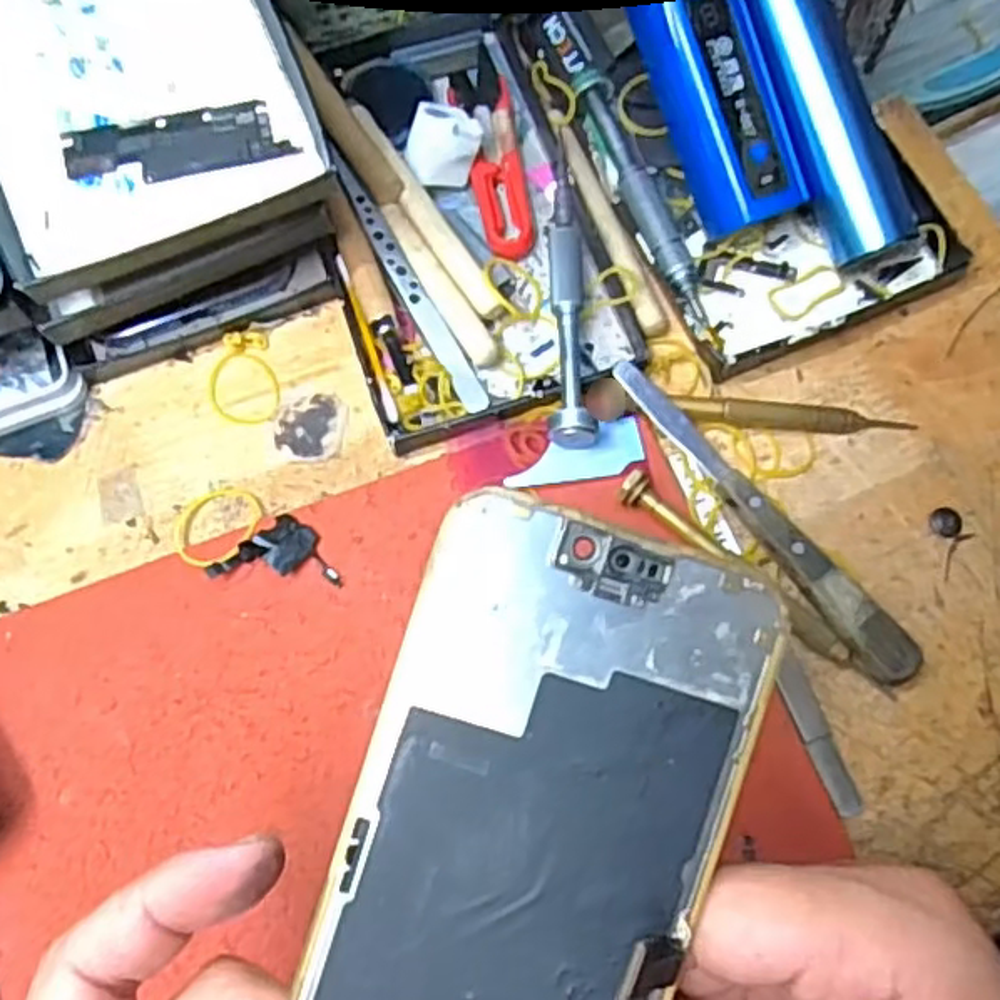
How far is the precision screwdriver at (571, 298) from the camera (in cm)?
34.2
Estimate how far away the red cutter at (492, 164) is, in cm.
37.0
